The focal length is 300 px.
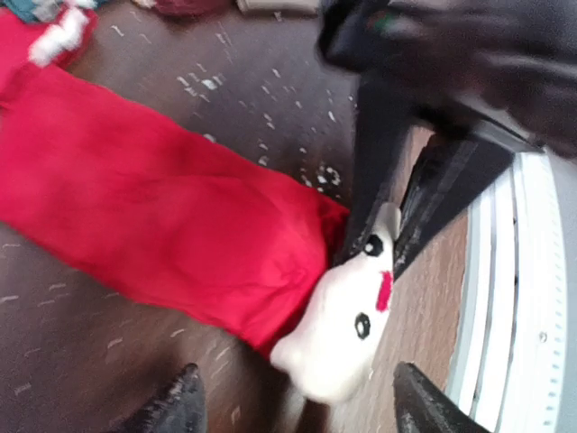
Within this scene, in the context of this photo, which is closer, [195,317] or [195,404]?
[195,404]

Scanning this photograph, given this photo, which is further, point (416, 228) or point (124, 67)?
point (124, 67)

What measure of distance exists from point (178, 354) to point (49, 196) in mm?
88

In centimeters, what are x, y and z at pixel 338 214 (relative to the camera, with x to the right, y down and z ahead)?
(1.9, -0.5, 13.7)

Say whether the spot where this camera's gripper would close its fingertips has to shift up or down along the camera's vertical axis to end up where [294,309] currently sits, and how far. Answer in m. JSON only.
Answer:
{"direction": "up", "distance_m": 0.020}

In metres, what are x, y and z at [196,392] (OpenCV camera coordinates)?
(-0.033, 0.055, 0.085)

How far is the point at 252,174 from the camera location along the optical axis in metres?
0.13

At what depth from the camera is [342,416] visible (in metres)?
0.12

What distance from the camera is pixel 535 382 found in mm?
149

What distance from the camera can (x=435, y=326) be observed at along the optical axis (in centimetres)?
14.7

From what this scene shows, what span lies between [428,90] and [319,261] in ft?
0.24

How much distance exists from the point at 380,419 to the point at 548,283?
183 millimetres

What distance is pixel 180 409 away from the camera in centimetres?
7.2

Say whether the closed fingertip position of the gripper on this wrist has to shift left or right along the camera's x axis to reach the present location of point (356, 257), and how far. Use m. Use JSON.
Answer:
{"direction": "right", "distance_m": 0.022}

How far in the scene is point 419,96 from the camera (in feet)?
0.27

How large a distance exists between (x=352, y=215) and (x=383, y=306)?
36mm

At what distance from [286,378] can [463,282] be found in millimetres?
119

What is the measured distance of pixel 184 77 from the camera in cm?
16.0

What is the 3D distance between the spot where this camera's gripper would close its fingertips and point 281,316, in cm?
2.6

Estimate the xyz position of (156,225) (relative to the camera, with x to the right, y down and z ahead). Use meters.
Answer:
(-0.054, 0.000, 0.109)

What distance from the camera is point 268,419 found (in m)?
0.11

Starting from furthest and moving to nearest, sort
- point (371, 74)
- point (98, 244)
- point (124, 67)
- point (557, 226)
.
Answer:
point (557, 226)
point (124, 67)
point (98, 244)
point (371, 74)

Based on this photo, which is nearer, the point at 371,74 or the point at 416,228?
the point at 371,74

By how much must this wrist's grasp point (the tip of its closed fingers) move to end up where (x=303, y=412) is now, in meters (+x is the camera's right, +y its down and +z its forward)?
(0.002, 0.028, 0.020)

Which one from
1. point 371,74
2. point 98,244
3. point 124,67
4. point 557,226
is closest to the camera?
point 371,74

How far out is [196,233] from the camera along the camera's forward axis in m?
0.11

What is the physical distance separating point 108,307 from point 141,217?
0.134ft
